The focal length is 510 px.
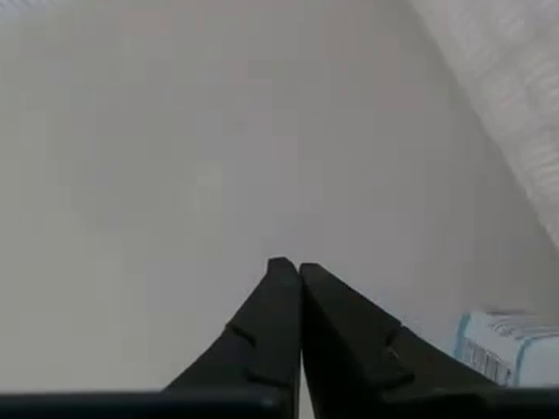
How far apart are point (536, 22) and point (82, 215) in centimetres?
17.6

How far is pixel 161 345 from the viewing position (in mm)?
207

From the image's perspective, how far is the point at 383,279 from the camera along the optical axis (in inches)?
8.11

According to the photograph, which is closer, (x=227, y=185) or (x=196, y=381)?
(x=196, y=381)

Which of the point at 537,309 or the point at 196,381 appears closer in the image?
the point at 196,381

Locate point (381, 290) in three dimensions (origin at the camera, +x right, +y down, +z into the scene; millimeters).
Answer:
(40, 32, 206)

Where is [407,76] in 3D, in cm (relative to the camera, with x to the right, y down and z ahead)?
(5.1, -5.4, 20.7)

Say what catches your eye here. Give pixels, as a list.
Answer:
- white bottle [518, 348]

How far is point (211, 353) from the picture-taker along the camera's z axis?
0.068 m

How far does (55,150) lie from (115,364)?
0.302 ft

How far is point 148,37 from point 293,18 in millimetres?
61

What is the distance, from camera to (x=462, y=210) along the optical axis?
20.5 centimetres

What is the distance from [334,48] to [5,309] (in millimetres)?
174

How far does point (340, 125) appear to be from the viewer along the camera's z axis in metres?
0.208

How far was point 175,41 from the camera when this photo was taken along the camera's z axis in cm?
21.1

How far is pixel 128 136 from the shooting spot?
21.0 cm

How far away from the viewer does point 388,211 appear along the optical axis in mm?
207
